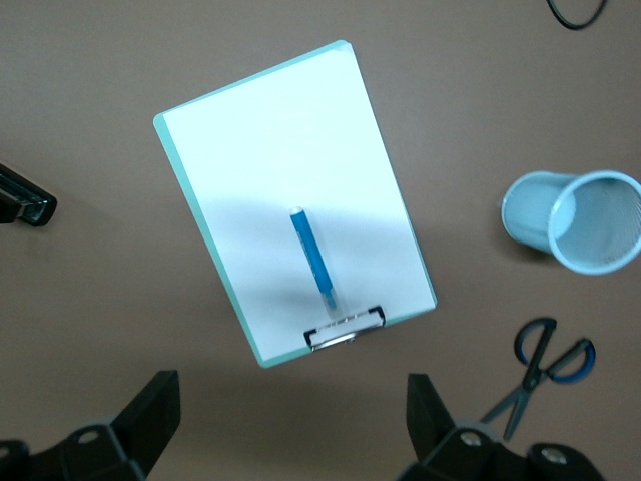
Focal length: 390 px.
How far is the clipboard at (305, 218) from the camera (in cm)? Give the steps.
Actual size ≈ 30.7 cm
Edge pixels: (249, 77), (353, 337)
Size in the image = √((353 − 249)² + (337 − 77)²) = 280 px
Distance from the camera = focal length × actual size / size in the image = 390 × 30.7 / 280 = 42.8 cm
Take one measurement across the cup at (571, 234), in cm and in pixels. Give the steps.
Actual size ≈ 8.4 cm
Edge pixels: (571, 174), (571, 269)
Size in the image = 269 − 174 = 95 px
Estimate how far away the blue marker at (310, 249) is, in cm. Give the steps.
Actual size ≈ 13.2 cm
Edge pixels: (294, 207), (337, 315)
Size in the image = √((337 − 294)² + (315 − 207)²) = 116 px
Distance from the camera = focal length × actual size / size in the image = 390 × 13.2 / 116 = 44.4 cm
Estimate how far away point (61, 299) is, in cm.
45.0
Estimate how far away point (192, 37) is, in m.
0.398
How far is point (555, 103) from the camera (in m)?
0.406
